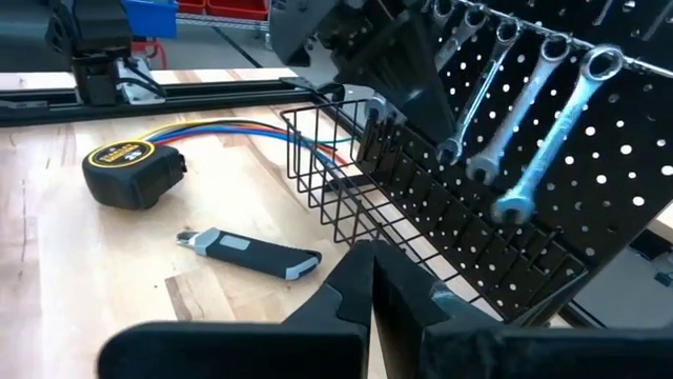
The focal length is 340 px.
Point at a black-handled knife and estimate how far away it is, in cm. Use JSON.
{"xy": [286, 262], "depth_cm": 33.8}
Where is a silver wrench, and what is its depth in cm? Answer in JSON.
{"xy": [508, 32], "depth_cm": 28.6}
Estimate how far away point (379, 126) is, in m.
0.448
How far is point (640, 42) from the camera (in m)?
0.223
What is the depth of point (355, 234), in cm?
41.2
